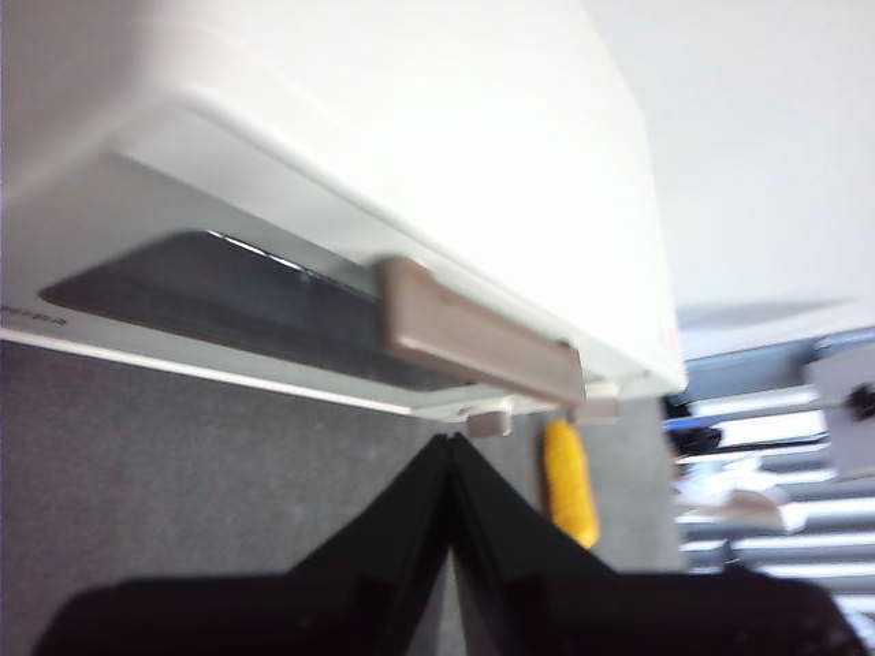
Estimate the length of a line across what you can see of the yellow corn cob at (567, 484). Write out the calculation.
Physical size ≈ 4.1 cm
Edge pixels: (549, 488), (588, 480)
Size in the image = sqrt((588 - 549)^2 + (488 - 480)^2) = 40 px
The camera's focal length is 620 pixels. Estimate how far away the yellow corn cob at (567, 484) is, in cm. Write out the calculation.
Distance from the camera = focal length * physical size / size in the image = 620 * 4.1 / 40 = 63.5 cm
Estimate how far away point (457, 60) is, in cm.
21.0
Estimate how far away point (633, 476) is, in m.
0.885
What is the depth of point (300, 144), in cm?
13.3
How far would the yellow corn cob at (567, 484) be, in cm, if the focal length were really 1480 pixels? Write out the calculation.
Distance from the camera = focal length * physical size / size in the image = 1480 * 4.1 / 40 = 151.7 cm
